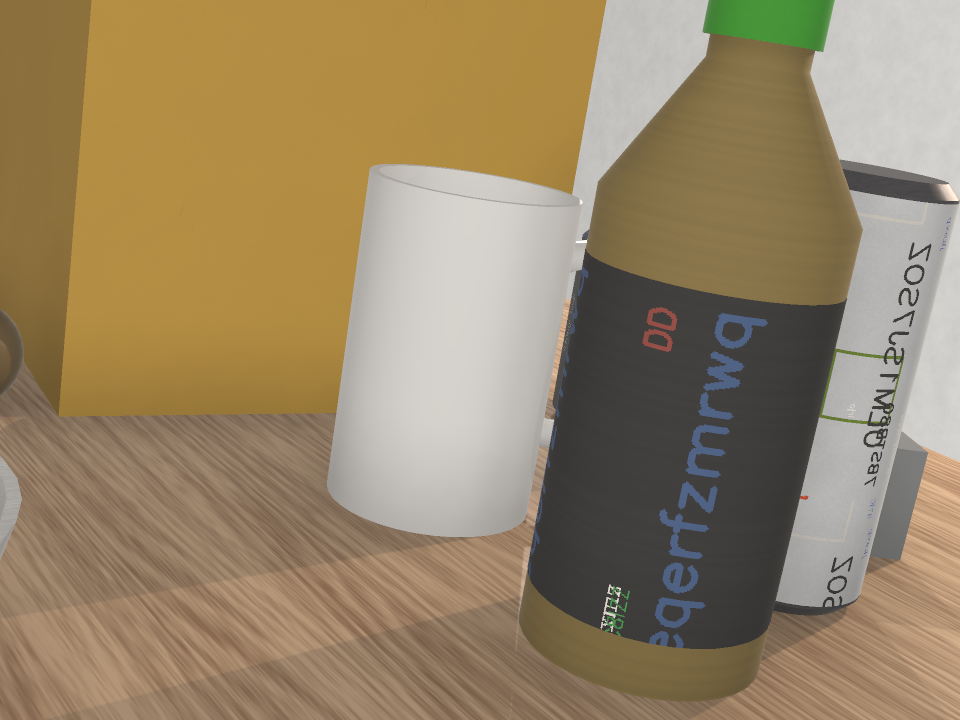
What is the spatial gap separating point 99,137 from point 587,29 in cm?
19.7

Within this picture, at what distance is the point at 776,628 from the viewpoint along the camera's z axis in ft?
1.254

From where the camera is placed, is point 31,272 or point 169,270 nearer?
point 169,270

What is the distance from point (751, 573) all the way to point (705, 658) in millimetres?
25

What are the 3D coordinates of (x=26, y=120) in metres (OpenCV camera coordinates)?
(-0.180, -0.095, 0.513)

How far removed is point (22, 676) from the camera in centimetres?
29.3

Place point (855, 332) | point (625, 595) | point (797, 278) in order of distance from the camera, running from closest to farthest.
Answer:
point (797, 278) < point (625, 595) < point (855, 332)

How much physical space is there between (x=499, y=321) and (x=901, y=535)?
0.555ft

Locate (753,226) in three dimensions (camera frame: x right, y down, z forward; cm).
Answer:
(6.3, -3.1, 29.8)

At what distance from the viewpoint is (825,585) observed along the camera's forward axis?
15.29 inches

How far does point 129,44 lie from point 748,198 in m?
0.233

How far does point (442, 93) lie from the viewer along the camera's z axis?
493mm

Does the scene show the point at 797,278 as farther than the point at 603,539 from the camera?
No

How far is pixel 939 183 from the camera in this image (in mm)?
369

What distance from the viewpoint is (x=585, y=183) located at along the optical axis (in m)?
5.037

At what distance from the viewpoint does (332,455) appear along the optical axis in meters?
0.429

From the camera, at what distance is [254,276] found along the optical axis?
47.9 centimetres
